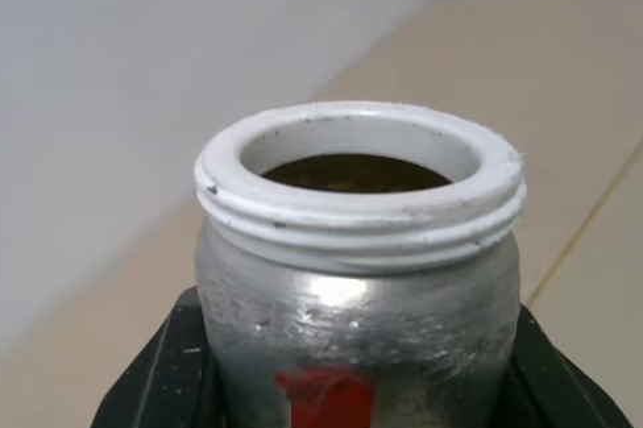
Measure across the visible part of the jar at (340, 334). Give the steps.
Actual size ≈ 3.8 cm
Opposite edges: (208, 336), (512, 332)
Apparent size = √((512 − 208)² + (336 − 332)²) = 304 px
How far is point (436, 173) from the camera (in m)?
0.070
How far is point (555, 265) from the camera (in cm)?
25.1
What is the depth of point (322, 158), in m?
0.074
